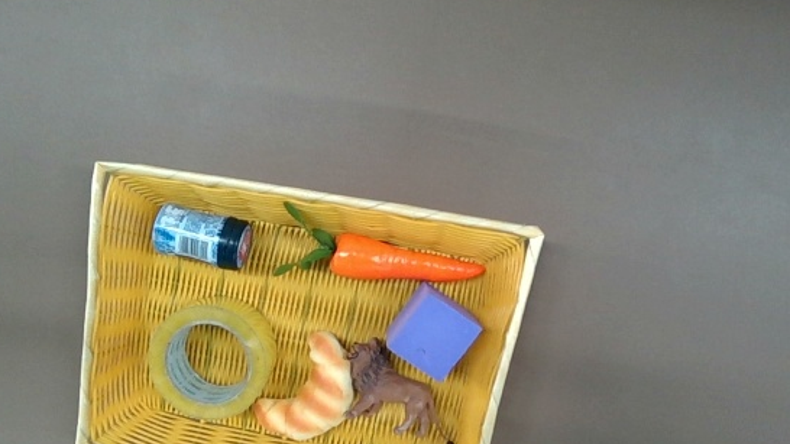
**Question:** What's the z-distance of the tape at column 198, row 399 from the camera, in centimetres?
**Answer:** 53.6 centimetres or so.

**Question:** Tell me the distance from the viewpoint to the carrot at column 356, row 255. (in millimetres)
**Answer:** The camera is 508 millimetres from the carrot at column 356, row 255.

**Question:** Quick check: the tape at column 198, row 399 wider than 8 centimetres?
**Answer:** yes

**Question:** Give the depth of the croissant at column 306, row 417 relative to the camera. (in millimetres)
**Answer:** About 541 millimetres from the camera.

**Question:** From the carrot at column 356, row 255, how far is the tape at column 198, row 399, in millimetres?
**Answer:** Looks like 206 millimetres.

